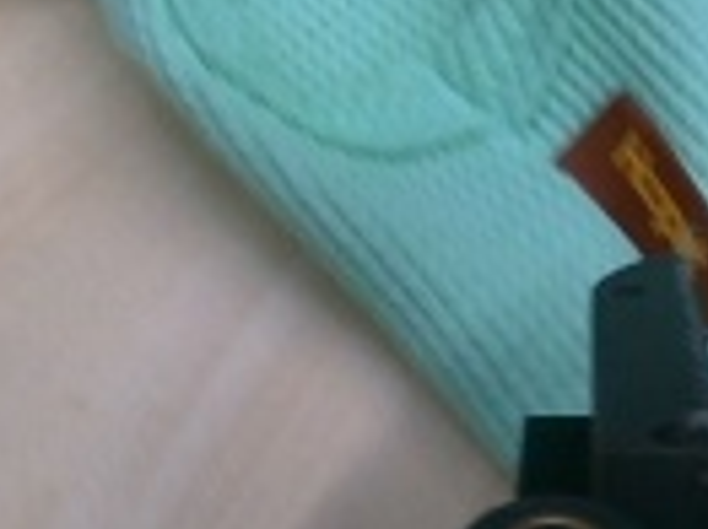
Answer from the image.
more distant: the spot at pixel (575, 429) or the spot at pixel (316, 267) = spot at pixel (316, 267)
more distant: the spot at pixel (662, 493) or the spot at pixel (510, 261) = spot at pixel (510, 261)
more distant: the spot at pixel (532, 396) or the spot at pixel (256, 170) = spot at pixel (256, 170)
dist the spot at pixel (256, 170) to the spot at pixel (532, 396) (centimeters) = 4.2
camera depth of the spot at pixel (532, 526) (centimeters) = 7.2
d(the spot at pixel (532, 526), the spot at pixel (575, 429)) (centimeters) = 1.8
